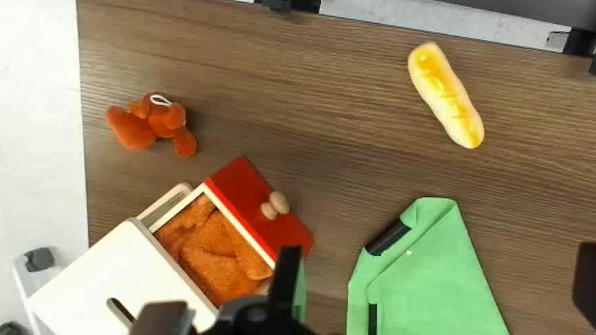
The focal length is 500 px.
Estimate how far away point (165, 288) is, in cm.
43.6
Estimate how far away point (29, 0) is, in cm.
119.1
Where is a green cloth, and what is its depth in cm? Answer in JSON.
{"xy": [432, 288], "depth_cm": 50.3}
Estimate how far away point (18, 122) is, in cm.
131.5
